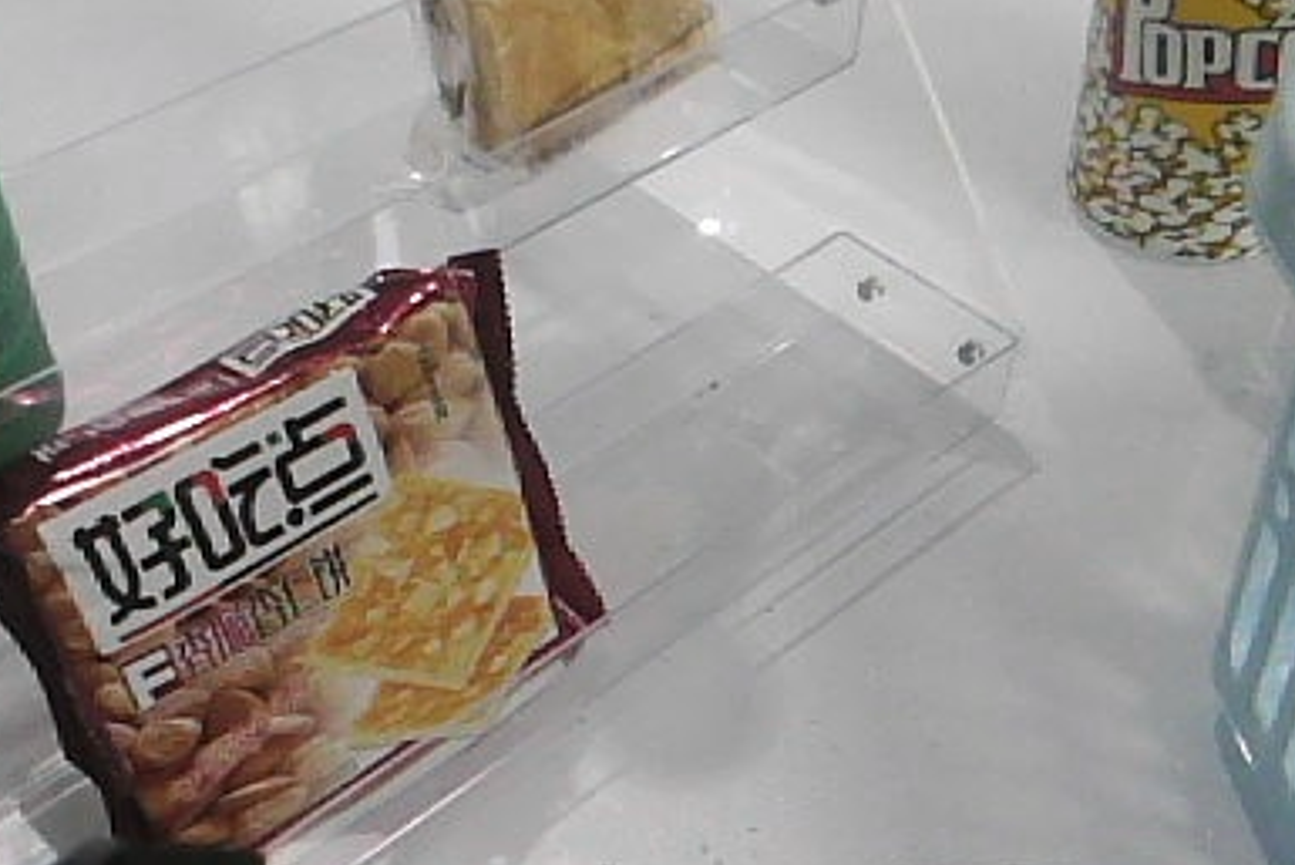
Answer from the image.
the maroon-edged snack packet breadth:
13 cm
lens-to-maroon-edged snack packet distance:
38 cm
